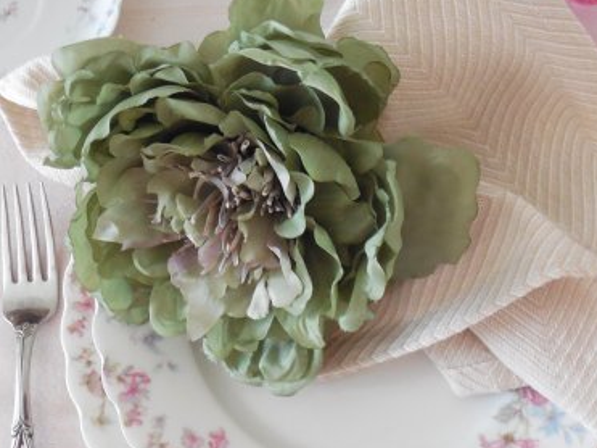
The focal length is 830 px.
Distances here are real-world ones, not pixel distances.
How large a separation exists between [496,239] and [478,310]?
31 mm

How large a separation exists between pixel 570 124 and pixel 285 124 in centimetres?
16

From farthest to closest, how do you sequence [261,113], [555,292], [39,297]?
[39,297] > [555,292] > [261,113]

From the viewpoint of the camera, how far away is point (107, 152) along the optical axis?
0.33 m

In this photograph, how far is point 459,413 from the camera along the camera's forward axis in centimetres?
40

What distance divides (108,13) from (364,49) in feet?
0.80

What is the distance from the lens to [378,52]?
0.33m

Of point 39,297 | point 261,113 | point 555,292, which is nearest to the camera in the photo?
point 261,113

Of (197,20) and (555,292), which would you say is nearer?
(555,292)

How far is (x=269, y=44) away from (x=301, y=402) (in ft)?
0.58

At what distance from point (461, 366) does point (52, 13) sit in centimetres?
34

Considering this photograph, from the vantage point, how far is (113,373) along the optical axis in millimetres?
392

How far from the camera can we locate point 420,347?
1.19 ft

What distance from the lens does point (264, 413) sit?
398 millimetres

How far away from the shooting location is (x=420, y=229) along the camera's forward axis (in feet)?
1.08

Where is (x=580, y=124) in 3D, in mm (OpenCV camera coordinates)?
(134, -47, 389)

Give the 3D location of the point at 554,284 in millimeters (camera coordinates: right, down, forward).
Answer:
(113, 27, 365)

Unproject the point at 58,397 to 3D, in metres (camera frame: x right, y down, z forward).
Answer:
(-0.13, 0.09, 0.44)

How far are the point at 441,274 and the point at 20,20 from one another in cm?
33

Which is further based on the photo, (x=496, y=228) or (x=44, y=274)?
(x=44, y=274)

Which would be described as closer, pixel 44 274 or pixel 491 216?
pixel 491 216

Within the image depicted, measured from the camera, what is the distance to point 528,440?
384 mm

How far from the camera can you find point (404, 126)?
0.39m
